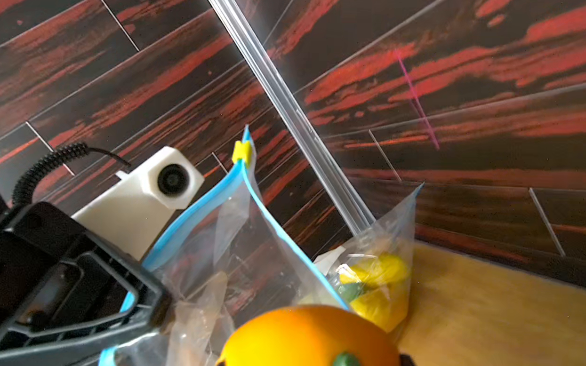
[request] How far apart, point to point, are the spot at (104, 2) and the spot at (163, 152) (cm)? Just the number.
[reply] 57.7
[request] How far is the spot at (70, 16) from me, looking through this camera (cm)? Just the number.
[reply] 60.5
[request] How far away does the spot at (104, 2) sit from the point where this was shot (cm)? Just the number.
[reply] 62.4
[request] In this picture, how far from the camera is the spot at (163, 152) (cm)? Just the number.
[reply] 21.2
